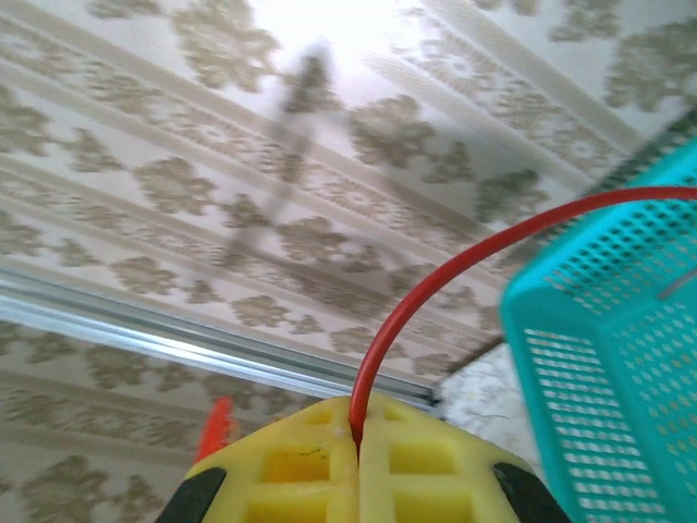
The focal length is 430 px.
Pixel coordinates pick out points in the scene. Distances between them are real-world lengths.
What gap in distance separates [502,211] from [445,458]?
36.8cm

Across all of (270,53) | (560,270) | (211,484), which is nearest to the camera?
(211,484)

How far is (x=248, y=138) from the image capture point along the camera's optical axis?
0.34 m

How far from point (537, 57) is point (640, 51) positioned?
0.07 meters

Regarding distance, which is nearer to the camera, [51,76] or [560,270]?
[51,76]

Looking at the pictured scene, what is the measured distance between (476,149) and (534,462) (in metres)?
0.34

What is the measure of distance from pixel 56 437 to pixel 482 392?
0.48 meters

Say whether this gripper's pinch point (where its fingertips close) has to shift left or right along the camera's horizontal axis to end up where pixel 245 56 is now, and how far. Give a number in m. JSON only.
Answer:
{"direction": "left", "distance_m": 0.076}

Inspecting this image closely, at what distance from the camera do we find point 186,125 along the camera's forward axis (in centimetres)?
33.5

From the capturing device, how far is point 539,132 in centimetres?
34.2

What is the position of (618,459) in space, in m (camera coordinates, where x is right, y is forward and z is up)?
(0.219, 0.346, -0.162)

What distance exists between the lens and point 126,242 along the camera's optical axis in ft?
1.41

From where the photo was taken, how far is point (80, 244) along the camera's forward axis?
0.43 meters

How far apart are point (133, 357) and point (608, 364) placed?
0.52 meters

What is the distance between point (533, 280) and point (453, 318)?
5.66 inches

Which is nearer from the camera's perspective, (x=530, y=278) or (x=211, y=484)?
(x=211, y=484)

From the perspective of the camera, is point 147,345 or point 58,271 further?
point 147,345

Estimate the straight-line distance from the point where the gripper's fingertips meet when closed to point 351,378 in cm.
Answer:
53.5

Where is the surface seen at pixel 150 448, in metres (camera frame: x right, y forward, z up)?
(-0.220, 0.459, -0.203)

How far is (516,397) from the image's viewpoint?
501mm

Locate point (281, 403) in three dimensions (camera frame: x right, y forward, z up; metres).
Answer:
(-0.095, 0.570, -0.190)

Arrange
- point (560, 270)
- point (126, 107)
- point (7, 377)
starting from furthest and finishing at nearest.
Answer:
point (7, 377) → point (560, 270) → point (126, 107)

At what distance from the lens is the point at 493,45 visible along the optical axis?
0.29 meters

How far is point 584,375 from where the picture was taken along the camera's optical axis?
0.40m

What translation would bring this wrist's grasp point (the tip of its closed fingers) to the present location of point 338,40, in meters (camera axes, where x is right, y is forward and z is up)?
(-0.011, 0.195, 0.186)

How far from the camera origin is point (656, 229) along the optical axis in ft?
1.17

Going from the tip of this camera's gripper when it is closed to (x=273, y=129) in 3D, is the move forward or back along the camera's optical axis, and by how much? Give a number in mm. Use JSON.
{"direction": "forward", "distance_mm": 245}
